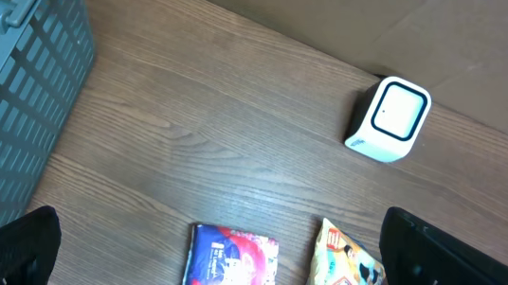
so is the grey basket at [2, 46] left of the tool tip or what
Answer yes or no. Yes
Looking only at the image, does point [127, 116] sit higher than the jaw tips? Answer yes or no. Yes
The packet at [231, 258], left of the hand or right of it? right
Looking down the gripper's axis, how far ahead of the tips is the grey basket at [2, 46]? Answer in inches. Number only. 7.0
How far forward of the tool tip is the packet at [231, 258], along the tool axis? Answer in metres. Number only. 0.219
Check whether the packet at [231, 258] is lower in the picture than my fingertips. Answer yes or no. Yes
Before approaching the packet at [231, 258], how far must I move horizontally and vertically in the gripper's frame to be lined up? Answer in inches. 0.9 to the right, 11.3 down
